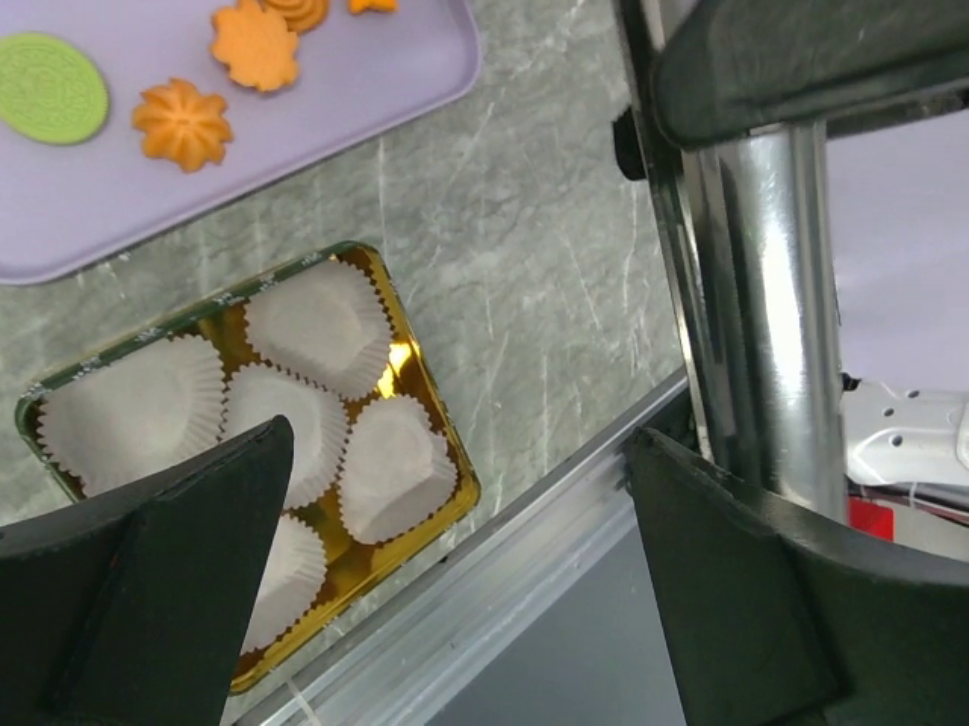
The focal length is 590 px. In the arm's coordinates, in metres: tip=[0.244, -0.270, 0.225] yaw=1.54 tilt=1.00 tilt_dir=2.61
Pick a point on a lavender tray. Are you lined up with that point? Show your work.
Lavender tray: at (374, 68)
Where the gripper would land if lowered straight down: (253, 383)
Gap right in the image ≈ 0.074 m
Gap up in the image ≈ 0.180 m
Image right, in the arm's axes = (cos(yaw), sin(yaw)) = (cos(1.54), sin(1.54)) = (0.031, 1.000)
Image up, in the arm's axes = (-sin(yaw), cos(yaw)) = (-1.000, 0.031)
Move = gap right × image right + gap up × image up = 0.074 × (0.031, 1.000) + 0.180 × (-1.000, 0.031) = (-0.178, 0.080) m
New position = tip + move = (0.244, -0.270) + (-0.178, 0.080) = (0.066, -0.190) m
Distance to move = √((-0.178)² + 0.080²) = 0.195 m
Lined up (within 0.02 m)? 0.195 ≥ 0.02, so no
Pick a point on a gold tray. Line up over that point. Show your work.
Gold tray: at (358, 566)
Where the gripper would land if lowered straight down: (253, 383)
Gap right in the image ≈ 0.058 m
Gap up in the image ≈ -0.107 m
Image right, in the arm's axes = (cos(yaw), sin(yaw)) = (cos(1.54), sin(1.54)) = (0.031, 1.000)
Image up, in the arm's axes = (-sin(yaw), cos(yaw)) = (-1.000, 0.031)
Move = gap right × image right + gap up × image up = 0.058 × (0.031, 1.000) + (-0.107) × (-1.000, 0.031) = (0.109, 0.055) m
New position = tip + move = (0.244, -0.270) + (0.109, 0.055) = (0.353, -0.215) m
Distance to move = √(0.109² + 0.055²) = 0.122 m
Lined up before moving (within 0.02 m)? 0.122 ≥ 0.02, so no
